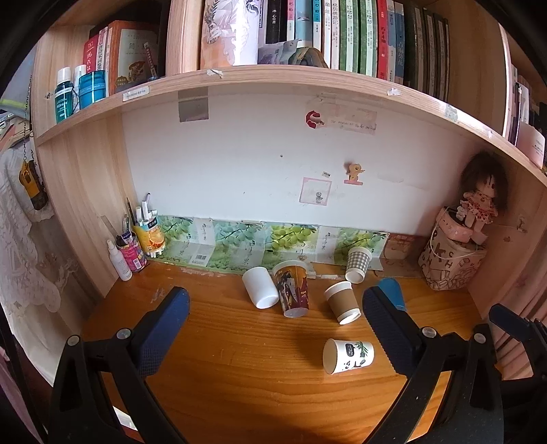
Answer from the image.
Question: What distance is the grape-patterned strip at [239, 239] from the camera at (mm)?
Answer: That's 626 mm.

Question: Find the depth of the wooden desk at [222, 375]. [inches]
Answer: The camera is 12.7 in from the wooden desk at [222, 375].

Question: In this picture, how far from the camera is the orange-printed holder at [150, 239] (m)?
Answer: Estimated at 0.539 m.

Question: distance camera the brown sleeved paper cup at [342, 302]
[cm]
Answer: Maybe 42.5 cm.

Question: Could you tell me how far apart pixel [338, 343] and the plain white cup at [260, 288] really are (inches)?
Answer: 8.2 in or so.

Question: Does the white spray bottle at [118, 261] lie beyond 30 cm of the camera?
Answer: yes

